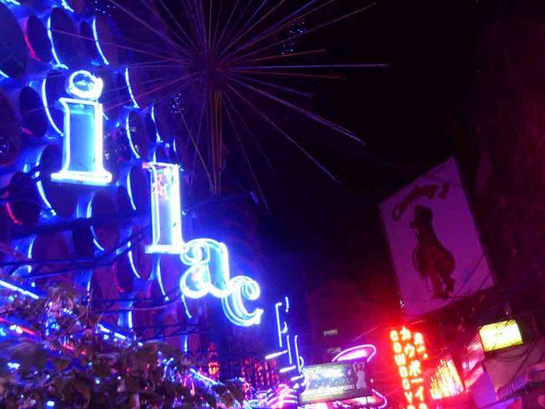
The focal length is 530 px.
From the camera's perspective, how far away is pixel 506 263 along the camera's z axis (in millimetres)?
21686

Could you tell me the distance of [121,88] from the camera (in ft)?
40.6

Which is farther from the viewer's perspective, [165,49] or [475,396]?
[475,396]

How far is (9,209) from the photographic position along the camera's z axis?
7.56 meters

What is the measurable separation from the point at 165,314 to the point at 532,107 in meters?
12.4

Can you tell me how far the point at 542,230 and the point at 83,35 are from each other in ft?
50.5

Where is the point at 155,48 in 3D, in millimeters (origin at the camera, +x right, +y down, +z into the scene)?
(-3147, -4209, 14171)

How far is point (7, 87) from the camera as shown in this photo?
26.4ft

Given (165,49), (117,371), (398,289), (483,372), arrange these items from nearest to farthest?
(117,371) < (165,49) < (398,289) < (483,372)

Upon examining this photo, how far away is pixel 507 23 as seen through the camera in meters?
17.1

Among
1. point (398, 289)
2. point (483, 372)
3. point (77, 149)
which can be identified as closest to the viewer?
point (77, 149)

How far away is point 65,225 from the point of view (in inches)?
279

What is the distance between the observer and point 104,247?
33.5 feet

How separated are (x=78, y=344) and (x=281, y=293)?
72.8ft

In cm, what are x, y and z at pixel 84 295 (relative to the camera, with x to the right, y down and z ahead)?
(-155, 74, 450)

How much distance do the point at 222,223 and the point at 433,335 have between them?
19.5m

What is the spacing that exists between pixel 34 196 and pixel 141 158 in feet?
20.3

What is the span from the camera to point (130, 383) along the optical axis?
3237mm

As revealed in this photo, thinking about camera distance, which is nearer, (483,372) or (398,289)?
(398,289)

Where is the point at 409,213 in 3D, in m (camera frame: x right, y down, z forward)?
(4.52, 0.28, 17.51)

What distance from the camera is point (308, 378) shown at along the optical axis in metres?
15.4

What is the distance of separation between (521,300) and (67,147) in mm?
18324

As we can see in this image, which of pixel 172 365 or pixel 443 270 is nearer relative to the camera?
pixel 172 365
